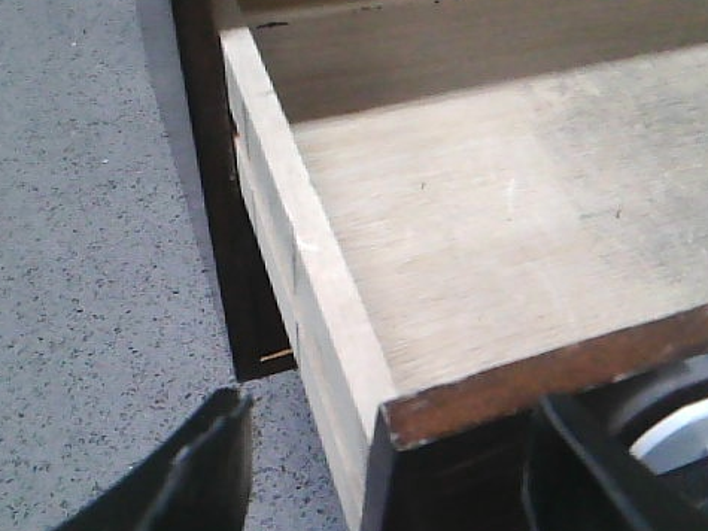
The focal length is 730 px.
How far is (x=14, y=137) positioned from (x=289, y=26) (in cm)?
22.9

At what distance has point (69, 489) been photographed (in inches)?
12.23

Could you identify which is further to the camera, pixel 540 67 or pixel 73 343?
pixel 73 343

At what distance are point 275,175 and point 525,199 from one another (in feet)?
0.364

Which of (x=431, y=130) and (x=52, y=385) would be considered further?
(x=52, y=385)

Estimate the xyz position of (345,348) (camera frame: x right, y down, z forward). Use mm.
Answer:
(-2, 17, 151)

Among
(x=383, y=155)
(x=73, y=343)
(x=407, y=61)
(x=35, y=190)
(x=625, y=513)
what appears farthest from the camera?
(x=35, y=190)

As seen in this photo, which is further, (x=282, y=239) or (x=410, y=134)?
(x=410, y=134)

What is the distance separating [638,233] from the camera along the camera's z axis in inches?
9.89

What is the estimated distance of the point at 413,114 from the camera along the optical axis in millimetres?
287

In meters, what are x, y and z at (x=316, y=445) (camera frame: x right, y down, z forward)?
(-0.016, 0.078, 0.324)

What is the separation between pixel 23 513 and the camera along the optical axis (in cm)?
30.5

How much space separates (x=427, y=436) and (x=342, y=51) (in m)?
0.220

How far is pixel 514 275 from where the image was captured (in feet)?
0.784

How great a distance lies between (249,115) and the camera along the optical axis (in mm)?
201

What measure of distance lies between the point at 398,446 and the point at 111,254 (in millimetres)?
308

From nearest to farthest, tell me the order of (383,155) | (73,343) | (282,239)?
(282,239) < (383,155) < (73,343)

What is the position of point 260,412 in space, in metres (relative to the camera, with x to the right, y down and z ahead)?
(-0.042, 0.065, 0.334)

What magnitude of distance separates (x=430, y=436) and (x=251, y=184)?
12.7 centimetres

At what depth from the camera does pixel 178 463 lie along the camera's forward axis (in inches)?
3.50

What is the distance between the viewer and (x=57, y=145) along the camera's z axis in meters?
0.454

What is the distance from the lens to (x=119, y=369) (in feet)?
1.145

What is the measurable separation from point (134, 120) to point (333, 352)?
0.362 metres
